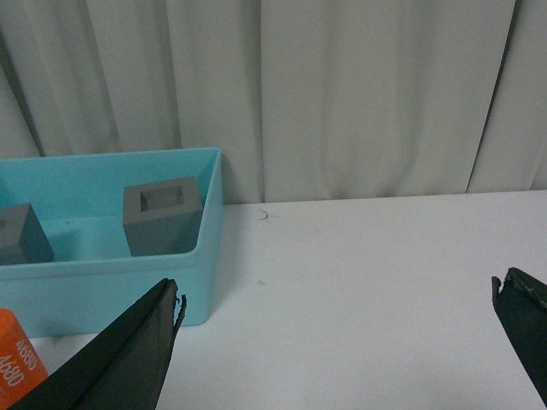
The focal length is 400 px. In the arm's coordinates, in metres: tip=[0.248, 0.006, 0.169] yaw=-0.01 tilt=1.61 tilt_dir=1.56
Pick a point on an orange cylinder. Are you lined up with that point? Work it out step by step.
Orange cylinder: pixel (5, 365)
Going straight down, the gripper lands: below the picture
Error right in the picture: about -0.242 m
Error up in the picture: about 0.137 m
Picture right, in the arm's axes = (cos(yaw), sin(yaw)) = (cos(-0.01), sin(-0.01)) = (1.000, -0.010)
Picture up, in the arm's axes = (-sin(yaw), cos(yaw)) = (0.010, 1.000)
Move = error right * picture right + error up * picture up = -0.242 * (1.000, -0.010) + 0.137 * (0.010, 1.000) = (-0.241, 0.139) m
Target = tip + move = (0.248, 0.006) + (-0.241, 0.139) = (0.007, 0.145) m
Length of the move = sqrt((-0.241)^2 + 0.139^2) = 0.278 m
Lined up (within 0.02 m)? 0.278 >= 0.02, so no
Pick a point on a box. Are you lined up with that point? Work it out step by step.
Box: pixel (76, 293)
Going straight down, the gripper lands: below the picture
Error right in the picture: about -0.215 m
Error up in the picture: about 0.206 m
Picture right, in the arm's axes = (cos(yaw), sin(yaw)) = (cos(-0.01), sin(-0.01)) = (1.000, -0.010)
Picture up, in the arm's axes = (-sin(yaw), cos(yaw)) = (0.010, 1.000)
Move = error right * picture right + error up * picture up = -0.215 * (1.000, -0.010) + 0.206 * (0.010, 1.000) = (-0.213, 0.208) m
Target = tip + move = (0.248, 0.006) + (-0.213, 0.208) = (0.035, 0.214) m
Length of the move = sqrt((-0.213)^2 + 0.208^2) = 0.298 m
Lined up (within 0.02 m)? 0.298 >= 0.02, so no
